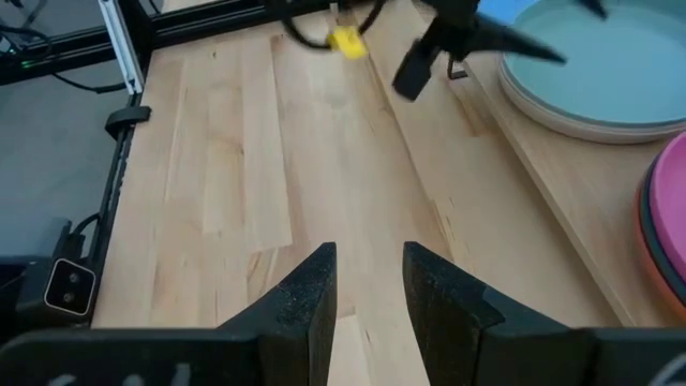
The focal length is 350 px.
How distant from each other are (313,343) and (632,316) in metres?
0.253

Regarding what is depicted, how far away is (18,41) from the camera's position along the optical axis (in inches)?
21.76

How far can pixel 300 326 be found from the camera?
0.061 metres

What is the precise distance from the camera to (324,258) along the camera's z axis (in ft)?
0.309

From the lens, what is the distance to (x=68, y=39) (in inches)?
22.04

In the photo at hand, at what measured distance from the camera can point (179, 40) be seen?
22.08 inches

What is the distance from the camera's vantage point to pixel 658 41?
1.032 feet

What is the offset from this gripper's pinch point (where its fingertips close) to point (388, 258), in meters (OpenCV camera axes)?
(0.032, 0.039, 0.205)

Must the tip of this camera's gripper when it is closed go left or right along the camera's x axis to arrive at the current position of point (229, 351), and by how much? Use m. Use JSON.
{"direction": "left", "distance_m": 0.022}

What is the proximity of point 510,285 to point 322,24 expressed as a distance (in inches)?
17.98

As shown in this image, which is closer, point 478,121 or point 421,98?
point 478,121

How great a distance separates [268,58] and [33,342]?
52.7 centimetres

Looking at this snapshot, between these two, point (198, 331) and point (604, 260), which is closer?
point (198, 331)

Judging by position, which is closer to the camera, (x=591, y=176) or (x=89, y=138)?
(x=591, y=176)

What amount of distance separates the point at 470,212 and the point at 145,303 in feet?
1.027

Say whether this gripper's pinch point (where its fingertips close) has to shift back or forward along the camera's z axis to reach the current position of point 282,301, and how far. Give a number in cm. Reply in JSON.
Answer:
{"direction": "back", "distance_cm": 4.0}

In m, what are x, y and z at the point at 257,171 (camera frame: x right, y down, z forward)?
(-0.094, -0.027, 0.393)

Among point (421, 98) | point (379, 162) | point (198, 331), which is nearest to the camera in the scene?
point (198, 331)

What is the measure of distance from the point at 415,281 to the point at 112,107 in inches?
21.99

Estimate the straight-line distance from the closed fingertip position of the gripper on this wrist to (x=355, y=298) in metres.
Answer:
0.201

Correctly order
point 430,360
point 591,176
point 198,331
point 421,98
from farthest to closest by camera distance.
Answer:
point 421,98
point 591,176
point 430,360
point 198,331

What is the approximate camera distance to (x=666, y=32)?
1.042 feet

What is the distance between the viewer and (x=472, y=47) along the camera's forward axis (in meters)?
0.247

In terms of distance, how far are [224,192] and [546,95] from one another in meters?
0.327

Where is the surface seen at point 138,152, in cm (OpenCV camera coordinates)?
(-25.3, -5.3, 43.5)

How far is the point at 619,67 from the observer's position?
1.009ft

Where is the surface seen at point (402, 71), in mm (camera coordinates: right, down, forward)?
(46, -94, 264)
